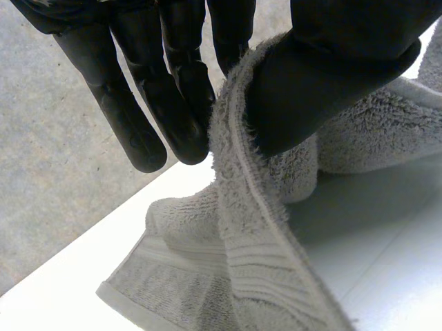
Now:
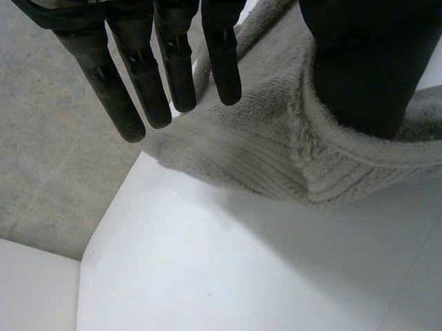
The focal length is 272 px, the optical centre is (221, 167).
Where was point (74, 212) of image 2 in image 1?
[3, 263]
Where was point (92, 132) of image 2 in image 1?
[56, 196]
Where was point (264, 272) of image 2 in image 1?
out of view
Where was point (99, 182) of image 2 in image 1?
[42, 241]
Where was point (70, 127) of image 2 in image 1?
[39, 186]
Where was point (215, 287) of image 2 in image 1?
out of view
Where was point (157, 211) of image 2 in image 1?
[76, 302]
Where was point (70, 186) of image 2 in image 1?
[11, 237]
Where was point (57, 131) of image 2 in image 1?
[25, 186]
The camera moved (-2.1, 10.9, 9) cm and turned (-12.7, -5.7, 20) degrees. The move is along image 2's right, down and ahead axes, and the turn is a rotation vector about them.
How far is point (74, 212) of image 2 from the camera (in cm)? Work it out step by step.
Match in image 1: (3, 263)
Lens distortion: small
With the camera's turn undone = (3, 263) rotated by (12.7, 5.7, -20) degrees = (87, 251)
Parallax in y = 251 − 212 = 39 px
Pixels from centre = 251 − 167 = 84 px
Depth = (focal length × move down − pixels from centre × move ahead) ÷ parallax = (272 × 10.9 − 84 × 9) ÷ 39 = (2964.8 − 756) ÷ 39 = 2208.8 ÷ 39 = 56.6 cm
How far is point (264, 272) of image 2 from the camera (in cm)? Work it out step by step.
Match in image 1: out of view, so can't triangulate
Depth ≈ 19.8 cm
